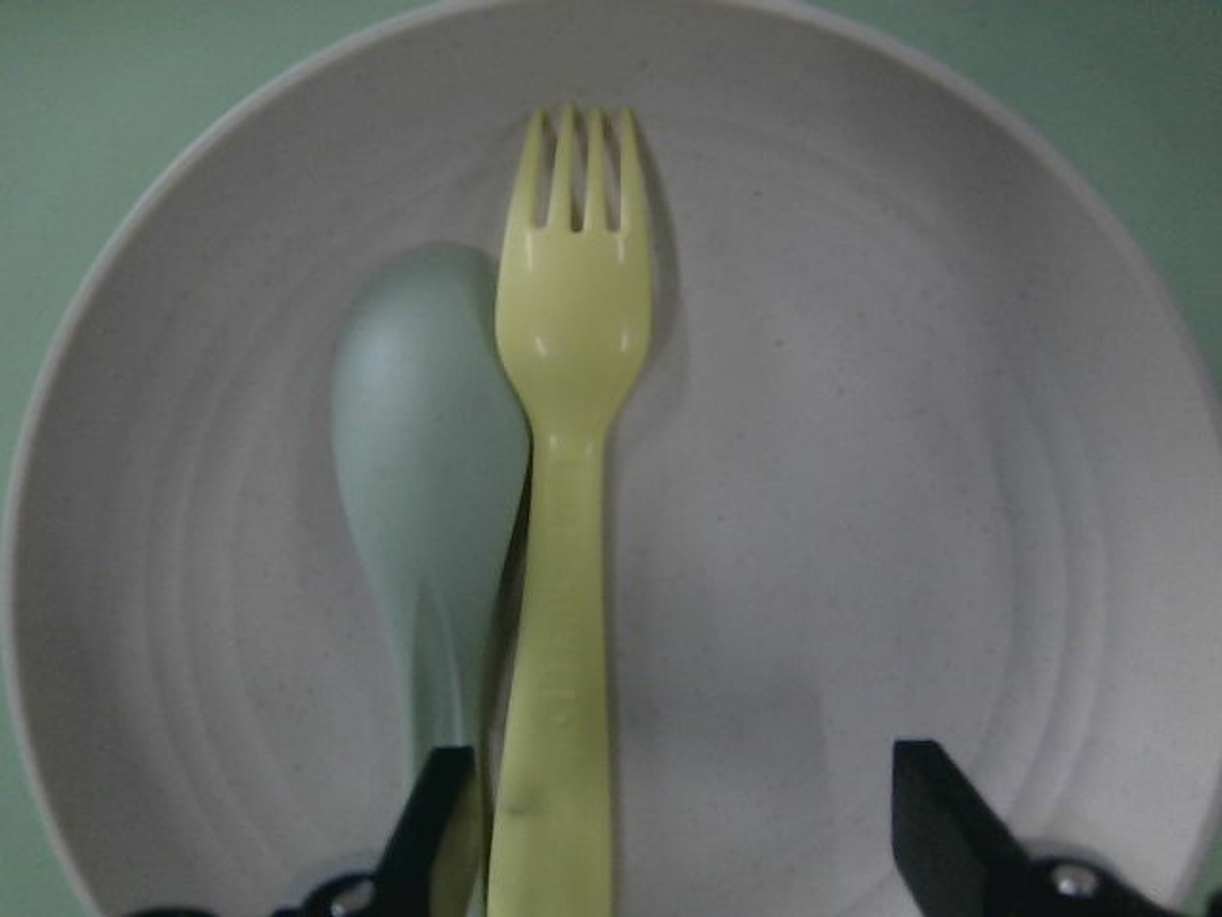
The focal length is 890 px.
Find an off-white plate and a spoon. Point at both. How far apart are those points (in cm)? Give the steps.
Off-white plate: at (919, 469), depth ≈ 16.2 cm
Spoon: at (430, 440), depth ≈ 16.1 cm
Difference across the image ≈ 8.9 cm
Depth difference = 16.2 - 16.1 = 0.1 cm
Total distance = √(difference across the image² + depth difference²) = √(8.9² + 0.1²) = 8.9 cm
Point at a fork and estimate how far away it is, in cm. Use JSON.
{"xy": [575, 276], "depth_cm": 15.3}
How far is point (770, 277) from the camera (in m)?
0.16
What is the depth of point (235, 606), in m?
0.17
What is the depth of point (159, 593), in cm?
16.2
